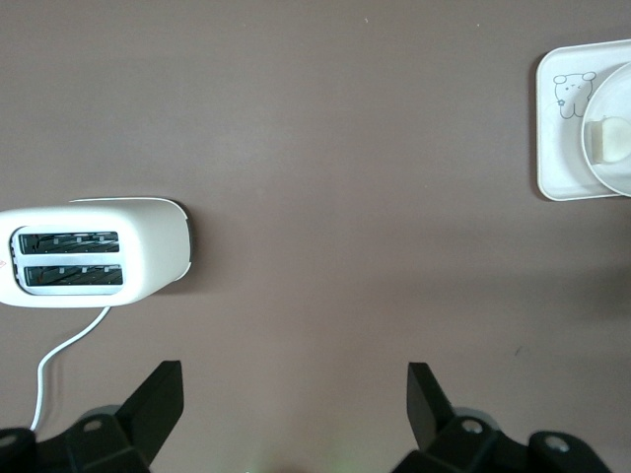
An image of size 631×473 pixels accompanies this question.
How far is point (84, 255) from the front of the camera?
495mm

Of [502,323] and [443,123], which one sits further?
[502,323]

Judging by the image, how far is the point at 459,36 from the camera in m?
0.56

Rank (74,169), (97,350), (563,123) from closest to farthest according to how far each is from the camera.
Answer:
(563,123), (74,169), (97,350)

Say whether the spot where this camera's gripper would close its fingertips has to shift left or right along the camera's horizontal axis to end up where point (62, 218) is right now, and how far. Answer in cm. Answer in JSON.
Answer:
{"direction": "left", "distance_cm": 30.4}

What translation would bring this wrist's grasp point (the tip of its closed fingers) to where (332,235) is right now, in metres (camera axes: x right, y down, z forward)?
(0.033, -0.071, 0.450)

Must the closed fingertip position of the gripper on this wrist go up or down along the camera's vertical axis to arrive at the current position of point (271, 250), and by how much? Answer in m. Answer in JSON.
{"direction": "up", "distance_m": 0.046}

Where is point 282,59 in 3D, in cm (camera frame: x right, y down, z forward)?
(-5.5, -27.4, 57.6)

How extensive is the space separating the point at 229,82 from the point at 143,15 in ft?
0.53

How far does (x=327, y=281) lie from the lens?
0.63m

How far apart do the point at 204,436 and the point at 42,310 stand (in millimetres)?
359

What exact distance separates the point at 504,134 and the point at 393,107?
0.17 meters

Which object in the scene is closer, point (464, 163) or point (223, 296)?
point (464, 163)

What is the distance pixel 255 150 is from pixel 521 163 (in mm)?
410

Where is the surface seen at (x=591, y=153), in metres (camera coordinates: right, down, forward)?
(0.412, -0.133, 0.573)

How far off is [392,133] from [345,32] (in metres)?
0.17

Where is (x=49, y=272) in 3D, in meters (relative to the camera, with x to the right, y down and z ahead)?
(-0.370, 0.044, 0.521)

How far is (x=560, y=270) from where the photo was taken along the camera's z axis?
1.990 ft

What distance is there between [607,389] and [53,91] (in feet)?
3.37

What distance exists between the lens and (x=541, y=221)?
59.5 cm

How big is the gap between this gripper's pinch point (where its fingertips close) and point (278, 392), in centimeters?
54.2

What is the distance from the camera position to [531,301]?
61.6 centimetres

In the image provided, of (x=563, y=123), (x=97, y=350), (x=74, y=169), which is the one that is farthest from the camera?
(x=97, y=350)

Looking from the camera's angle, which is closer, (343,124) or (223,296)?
(343,124)

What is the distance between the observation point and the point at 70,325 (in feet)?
2.17

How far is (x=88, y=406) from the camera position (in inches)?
26.96

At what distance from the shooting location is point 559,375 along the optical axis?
2.081 ft
